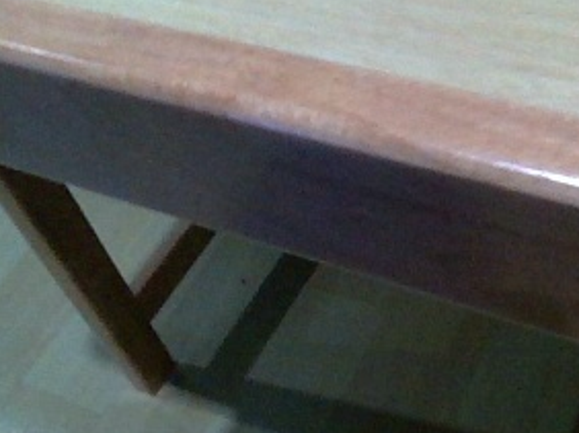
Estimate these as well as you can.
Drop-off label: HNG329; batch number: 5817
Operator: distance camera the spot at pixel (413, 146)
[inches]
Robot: The spot at pixel (413, 146) sits 6.1 inches from the camera.
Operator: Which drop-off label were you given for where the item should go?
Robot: HNG329
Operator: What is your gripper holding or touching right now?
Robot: No gripper is visible in this view, so I can't see it holding or touching anything.
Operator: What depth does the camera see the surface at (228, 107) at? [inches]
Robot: The surface at (228, 107) sits 6.8 inches from the camera.
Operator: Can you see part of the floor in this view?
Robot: Yes, part of the floor is visible.
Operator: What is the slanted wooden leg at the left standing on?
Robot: The light-coloured floor
